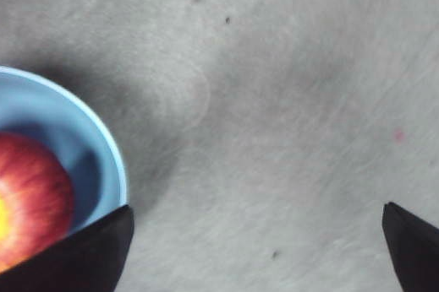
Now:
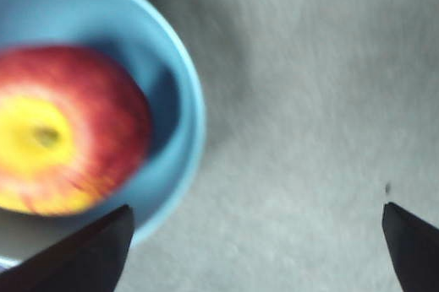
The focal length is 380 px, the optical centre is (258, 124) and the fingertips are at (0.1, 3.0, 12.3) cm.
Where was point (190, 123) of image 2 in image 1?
[112, 196]
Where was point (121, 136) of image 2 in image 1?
[50, 214]
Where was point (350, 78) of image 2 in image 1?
[247, 162]
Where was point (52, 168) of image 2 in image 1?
out of view
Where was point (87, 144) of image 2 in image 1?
[19, 223]
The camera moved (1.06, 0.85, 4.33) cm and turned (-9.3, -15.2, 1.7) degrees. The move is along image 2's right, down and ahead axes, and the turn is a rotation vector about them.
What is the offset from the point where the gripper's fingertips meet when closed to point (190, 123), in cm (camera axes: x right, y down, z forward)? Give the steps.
Same point in image 1: (112, 196)
Lens distortion: small
With the camera's turn undone = (112, 196) rotated by (9.3, 15.2, -1.7) degrees = (222, 133)
Disparity in x = 222 - 190 = 32 px
Pixels from centre = 222 - 258 = -36 px
Depth = (focal length · move right - pixels from centre · move ahead) / disparity = (380 · 1.06 - (-36) · 4.33) / 32 = (402.8 - (-155.88)) / 32 = 558.68 / 32 = 17.5 cm
Right of the camera = (x - centre x) · depth / focal length = (190 - 258) · 17.5 / 380 = -3.1 cm
Down from the camera = (y - centre y) · depth / focal length = (123 - 124) · 17.5 / 380 = 0.0 cm
Offset = (right, down, depth) - fingertips = (-3.1, 0.0, 17.5) - (0.1, 3.0, 12.3) = (-3.2, -3.0, 5.2) cm
Between the fingers? no
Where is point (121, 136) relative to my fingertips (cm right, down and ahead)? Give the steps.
Same point in image 1: (50, 214)
Lens distortion: small
With the camera's turn undone = (50, 214) rotated by (9.3, 15.2, -1.7) degrees = (172, 149)
Disparity in x = 172 - 121 = 51 px
Pixels from centre = 172 - 258 = -86 px
Depth = (focal length · move right - pixels from centre · move ahead) / disparity = (380 · 1.06 - (-86) · 4.33) / 51 = (402.8 - (-372.38)) / 51 = 775.18 / 51 = 15.2 cm
Right of the camera = (x - centre x) · depth / focal length = (121 - 258) · 15.2 / 380 = -5.5 cm
Down from the camera = (y - centre y) · depth / focal length = (136 - 124) · 15.2 / 380 = 0.5 cm
Offset = (right, down, depth) - fingertips = (-5.5, 0.5, 15.2) - (0.1, 3.0, 12.3) = (-5.6, -2.5, 2.9) cm
Between the fingers? no
